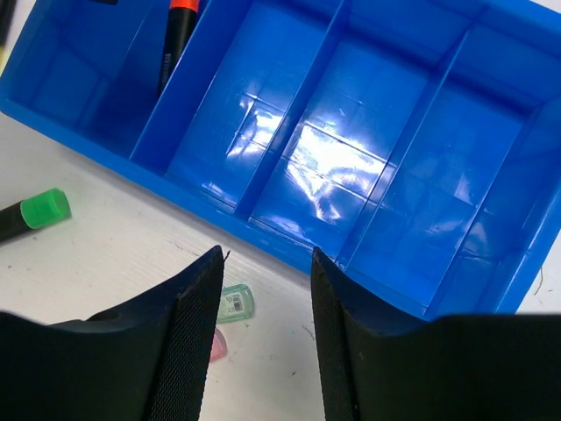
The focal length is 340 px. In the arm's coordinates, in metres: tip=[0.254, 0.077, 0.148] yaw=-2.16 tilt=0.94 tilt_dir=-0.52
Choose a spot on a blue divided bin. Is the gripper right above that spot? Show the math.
Blue divided bin: at (382, 133)
Spot straight below the gripper: (277, 248)
Gap right in the picture: about 0.077 m
Gap up in the picture: about 0.090 m
Picture right, in the arm's axes = (cos(yaw), sin(yaw)) = (cos(-2.16), sin(-2.16)) = (-0.556, -0.831)
Picture up, in the arm's axes = (-sin(yaw), cos(yaw)) = (0.831, -0.556)
Move = gap right * picture right + gap up * picture up = 0.077 * (-0.556, -0.831) + 0.090 * (0.831, -0.556) = (0.032, -0.114) m
New position = tip + move = (0.254, 0.077) + (0.032, -0.114) = (0.286, -0.037) m
Distance to move = sqrt(0.032^2 + (-0.114)^2) = 0.118 m
Lined up (within 0.02 m)? 0.118 >= 0.02, so no
